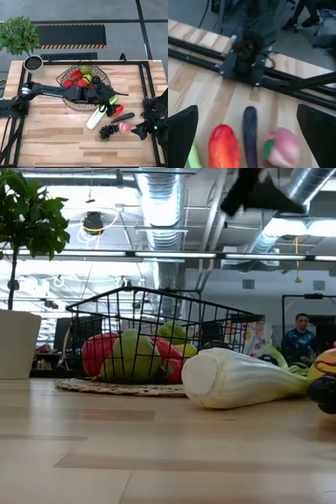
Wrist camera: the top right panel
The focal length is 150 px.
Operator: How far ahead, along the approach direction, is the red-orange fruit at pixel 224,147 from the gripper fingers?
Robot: Something like 12.7 centimeters.
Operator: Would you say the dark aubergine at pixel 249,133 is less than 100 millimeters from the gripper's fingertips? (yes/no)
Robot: no
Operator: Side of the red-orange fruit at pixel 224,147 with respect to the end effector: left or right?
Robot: Left for the red-orange fruit at pixel 224,147.
